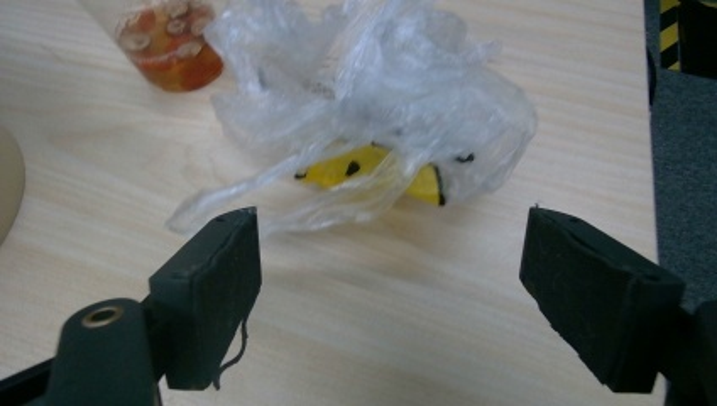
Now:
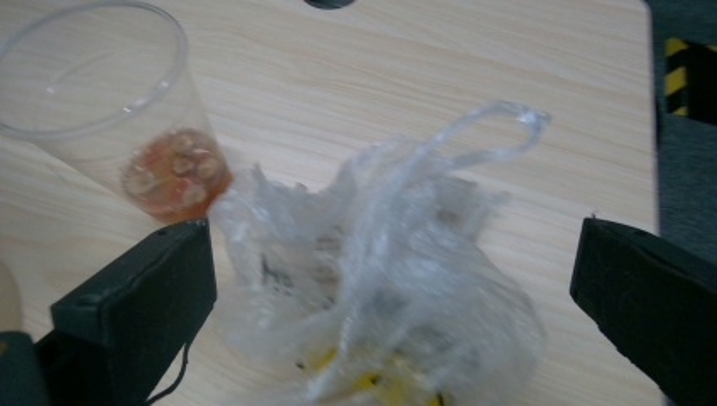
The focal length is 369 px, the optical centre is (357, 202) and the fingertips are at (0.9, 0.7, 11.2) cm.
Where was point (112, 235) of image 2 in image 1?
[110, 102]
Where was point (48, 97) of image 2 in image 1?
out of view
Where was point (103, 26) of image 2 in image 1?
out of view
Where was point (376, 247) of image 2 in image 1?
[369, 54]
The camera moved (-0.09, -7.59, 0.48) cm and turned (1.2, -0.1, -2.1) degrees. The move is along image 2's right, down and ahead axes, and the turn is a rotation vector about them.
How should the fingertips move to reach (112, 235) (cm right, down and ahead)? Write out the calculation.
In image 1: (110, 102)
Lens distortion: small
Corrected for the turn = (110, 102) rotated by (-1.2, 0.1, 2.1) degrees = (116, 101)
Disparity in y = 101 - 235 = -134 px
Pixels from centre = 101 - 202 = -101 px
Depth = (focal length × move down - pixels from centre × move ahead) / disparity = (369 × (-7.59) - (-101) × 0.48) / (-134) = (-2800.71 - (-48.48)) / (-134) = -2752.23 / (-134) = 20.5 cm
Right of the camera ≈ -13.8 cm
Down from the camera ≈ 1.9 cm
From the fingertips = (right, down, depth) - fingertips = (-13.8, 1.9, 20.5) - (0.9, 0.7, 11.2) = (-14.7, 1.2, 9.3) cm
If I closed now, would that point be between the fingertips? no
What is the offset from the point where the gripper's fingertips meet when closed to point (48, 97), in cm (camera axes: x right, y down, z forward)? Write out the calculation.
In image 1: out of view, so can't triangulate
Depth ≈ 15.0 cm
Right of the camera = (x - centre x) × depth / focal length = (48 - 357) × 15.0 / 369 = -12.6 cm
Down from the camera = (y - centre y) × depth / focal length = (97 - 202) × 15.0 / 369 = -4.3 cm
From the fingertips = (right, down, depth) - fingertips = (-12.6, -4.3, 15.0) - (0.9, 0.7, 11.2) = (-13.5, -5.0, 3.8) cm
If I closed now, would that point be between the fingertips? no
